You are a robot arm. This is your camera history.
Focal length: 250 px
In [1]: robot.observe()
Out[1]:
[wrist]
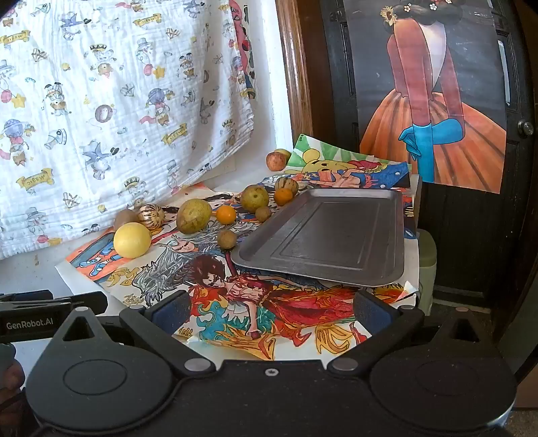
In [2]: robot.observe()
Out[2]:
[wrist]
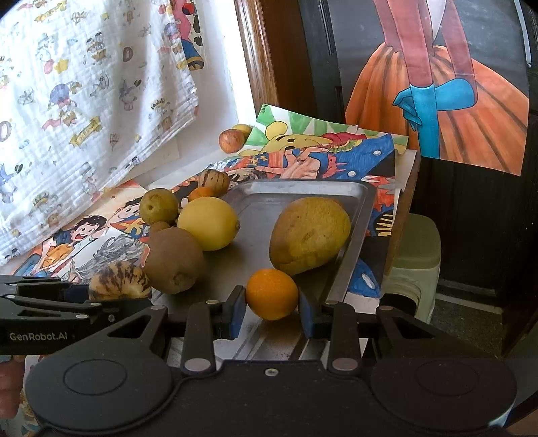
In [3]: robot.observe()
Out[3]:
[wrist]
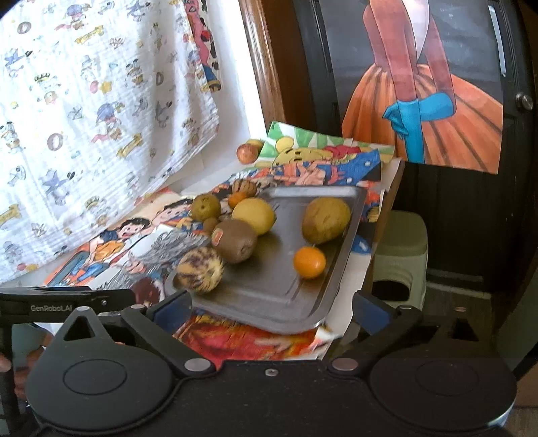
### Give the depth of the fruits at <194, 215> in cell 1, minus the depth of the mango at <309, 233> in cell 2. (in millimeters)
218 mm

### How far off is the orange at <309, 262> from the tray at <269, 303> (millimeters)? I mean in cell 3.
~58 mm

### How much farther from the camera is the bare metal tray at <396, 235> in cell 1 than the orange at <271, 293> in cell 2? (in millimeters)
168 mm

